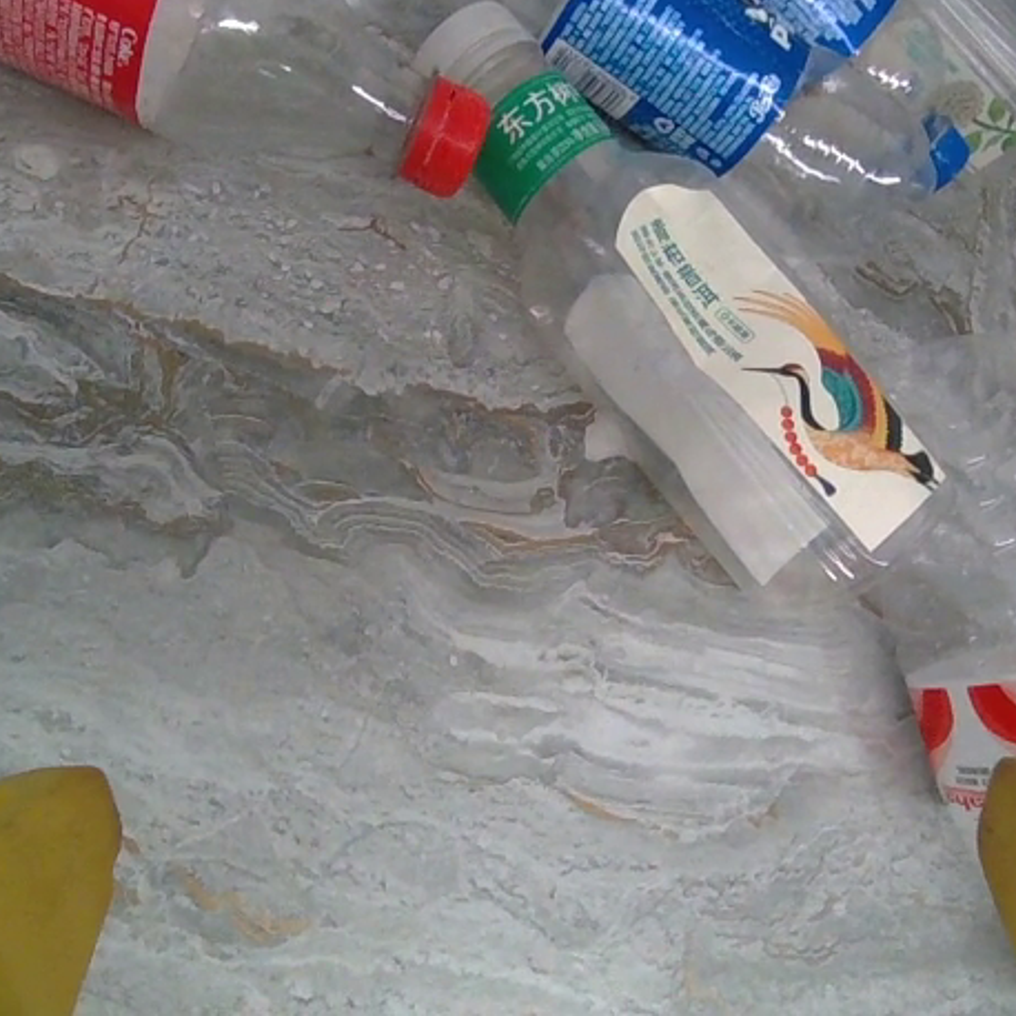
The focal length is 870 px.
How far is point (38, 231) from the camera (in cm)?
22.1
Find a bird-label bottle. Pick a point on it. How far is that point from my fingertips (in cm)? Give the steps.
Where the fingertips would meet: pixel (544, 812), depth ≈ 9.3 cm
Bird-label bottle: pixel (677, 311), depth ≈ 24.0 cm
Forward = object depth - fingertip depth = 24.0 - 9.3 = 14.7 cm
Right of the fingertips ≈ 3.9 cm
Down from the fingertips ≈ -8.3 cm
Distance = √(forward² + right² + down²) = √(14.7² + 3.9² + (-8.3)²) = 17.3 cm
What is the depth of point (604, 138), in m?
0.255
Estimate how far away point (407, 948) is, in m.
0.214
